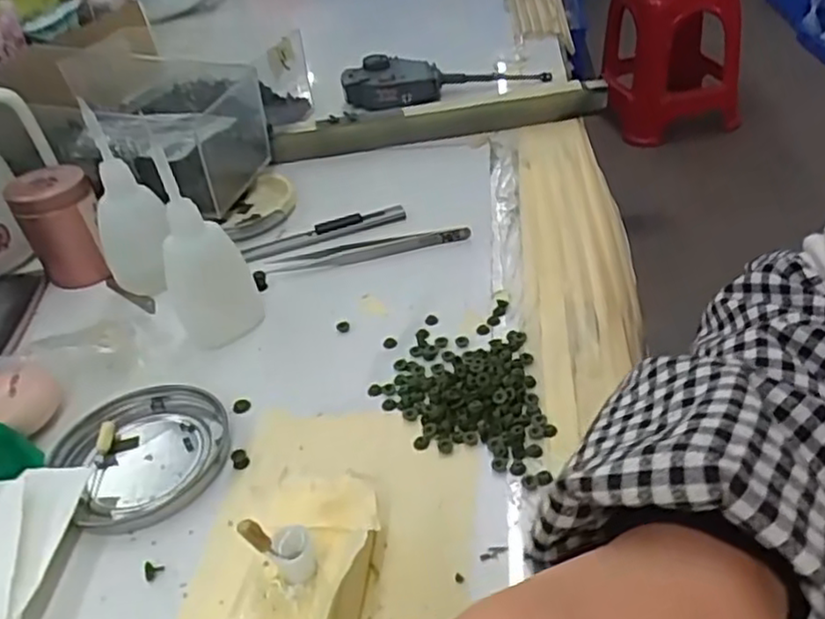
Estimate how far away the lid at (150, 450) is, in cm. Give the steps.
Edges: (48, 466), (211, 393)
True span ~ 8.3 cm
Apparent span = sqrt((211 - 48)**2 + (466 - 393)**2) = 179 px
Focal length ~ 700 px
Distance from the camera = focal length * true span / apparent span = 700 * 8.3 / 179 = 32.5 cm
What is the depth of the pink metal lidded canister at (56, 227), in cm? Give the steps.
Edges: (39, 169), (89, 286)
True span ~ 7.9 cm
Apparent span = sqrt((89 - 39)**2 + (286 - 169)**2) = 127 px
Distance from the camera = focal length * true span / apparent span = 700 * 7.9 / 127 = 43.5 cm
